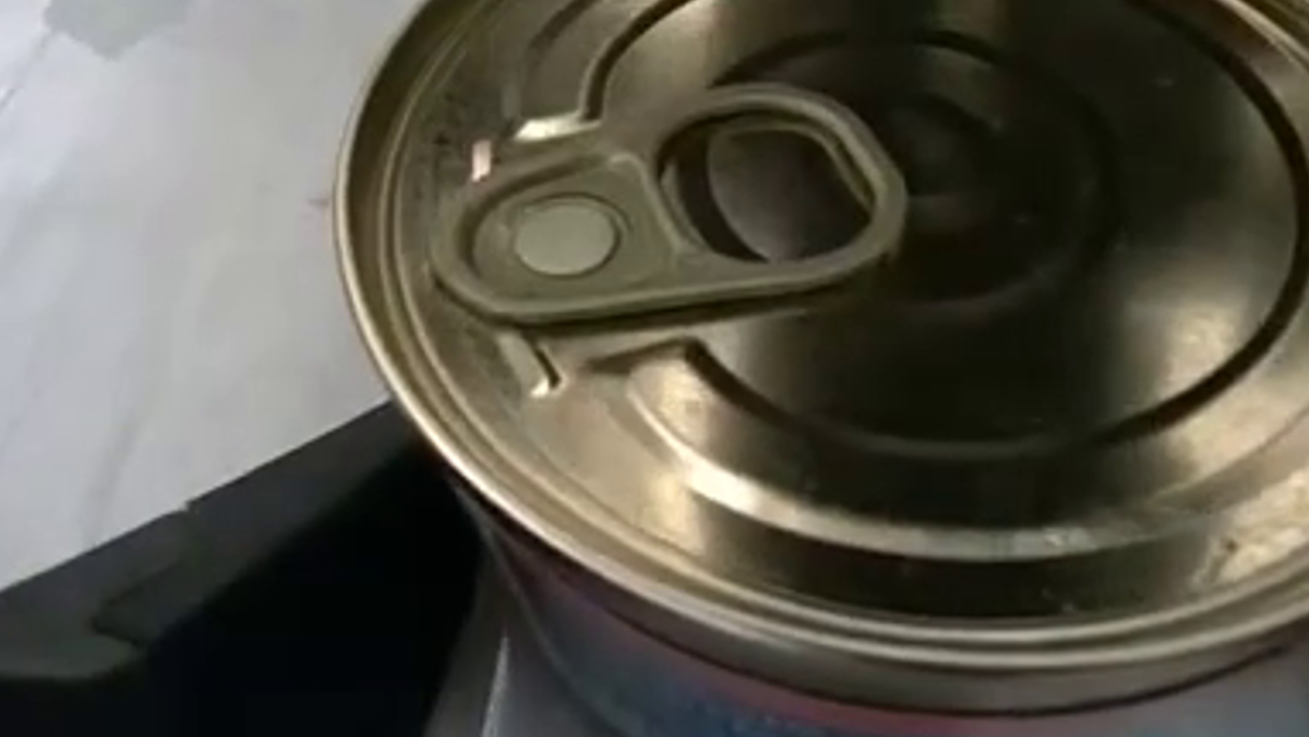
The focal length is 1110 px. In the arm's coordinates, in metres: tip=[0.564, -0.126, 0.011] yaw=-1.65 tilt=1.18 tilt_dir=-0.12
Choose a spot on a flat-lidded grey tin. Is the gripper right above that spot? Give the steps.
Flat-lidded grey tin: pixel (950, 227)
Going straight down, the gripper lands at: (907, 418)
Gap right in the image ≈ -0.002 m
Gap up in the image ≈ -0.010 m, ignoring height (the point only appears above the landing spot because of the viewpoint)
Image right, in the arm's axes = (cos(yaw), sin(yaw)) = (cos(-1.65), sin(-1.65)) = (-0.079, -0.997)
Image up, in the arm's axes = (-sin(yaw), cos(yaw)) = (0.997, -0.079)
Move = gap right * image right + gap up * image up = -0.002 * (-0.079, -0.997) + (-0.010) * (0.997, -0.079) = (-0.010, 0.003) m
Goal = tip + move = (0.564, -0.126) + (-0.010, 0.003) = (0.554, -0.123) m
Length of the move = sqrt((-0.010)^2 + 0.003^2) = 0.010 m
Lined up (within 0.02 m)? 0.010 < 0.02, so yes
